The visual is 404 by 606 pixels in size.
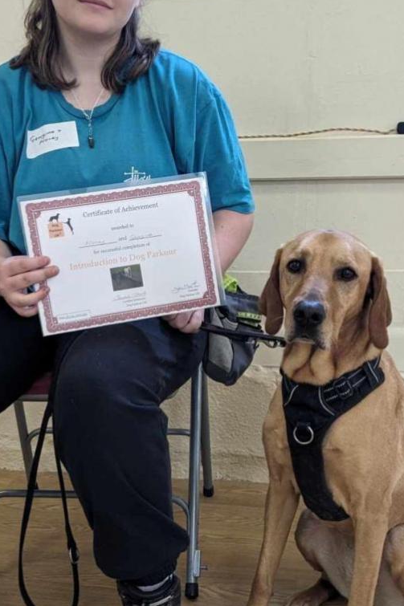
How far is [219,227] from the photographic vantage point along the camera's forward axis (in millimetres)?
1922

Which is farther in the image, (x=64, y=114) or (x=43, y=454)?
(x=43, y=454)

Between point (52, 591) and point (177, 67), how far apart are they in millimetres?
1313

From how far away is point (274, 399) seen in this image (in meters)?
1.82

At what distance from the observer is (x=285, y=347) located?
1775 mm

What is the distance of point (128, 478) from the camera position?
1556 millimetres

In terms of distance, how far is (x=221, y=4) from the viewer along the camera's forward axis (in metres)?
2.51

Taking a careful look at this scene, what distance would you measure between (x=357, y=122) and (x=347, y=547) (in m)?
1.27

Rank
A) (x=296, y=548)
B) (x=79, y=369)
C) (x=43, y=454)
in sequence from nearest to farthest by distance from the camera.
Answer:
1. (x=79, y=369)
2. (x=296, y=548)
3. (x=43, y=454)

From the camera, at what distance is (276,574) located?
7.08 feet

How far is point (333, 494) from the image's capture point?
5.59 ft

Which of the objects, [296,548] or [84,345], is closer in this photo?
[84,345]

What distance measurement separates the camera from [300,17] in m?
2.49

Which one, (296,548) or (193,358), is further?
(296,548)

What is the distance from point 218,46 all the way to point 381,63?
0.48 metres

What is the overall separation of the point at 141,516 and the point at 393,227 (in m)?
1.35

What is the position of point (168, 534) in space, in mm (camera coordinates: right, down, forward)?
(-66, 459, 1613)

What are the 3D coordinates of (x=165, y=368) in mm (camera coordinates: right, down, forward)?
(-78, 139, 1732)

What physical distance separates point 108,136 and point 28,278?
396 millimetres

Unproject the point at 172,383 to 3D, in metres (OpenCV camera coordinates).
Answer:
(-0.06, 0.17, 1.79)

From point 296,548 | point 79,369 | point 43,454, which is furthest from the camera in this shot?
point 43,454

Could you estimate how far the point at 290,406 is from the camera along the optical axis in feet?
5.62

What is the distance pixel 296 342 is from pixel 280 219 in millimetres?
955
